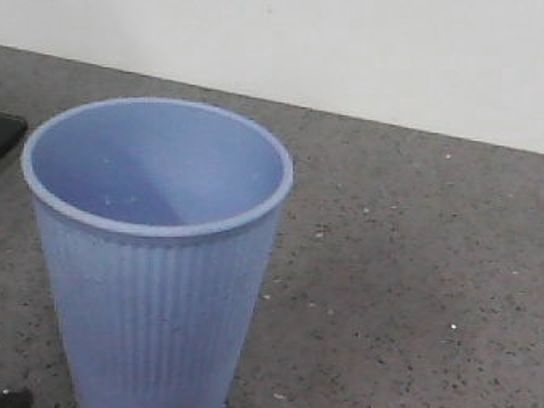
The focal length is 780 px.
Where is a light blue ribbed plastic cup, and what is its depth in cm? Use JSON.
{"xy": [160, 192], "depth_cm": 27.7}
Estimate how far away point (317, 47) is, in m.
0.516
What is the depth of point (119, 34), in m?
0.532
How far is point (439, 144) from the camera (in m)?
0.513
